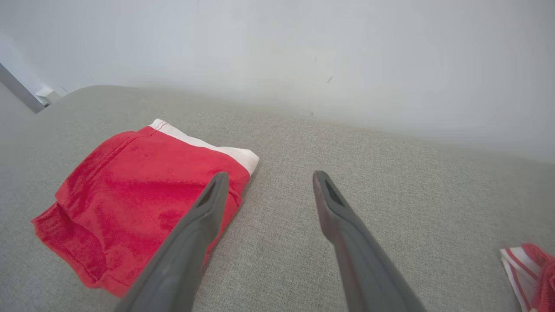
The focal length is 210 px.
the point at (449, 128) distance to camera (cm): 42
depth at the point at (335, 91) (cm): 44
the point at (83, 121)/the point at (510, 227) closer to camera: point at (510, 227)
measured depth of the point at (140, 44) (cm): 50
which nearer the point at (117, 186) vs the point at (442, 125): point at (117, 186)
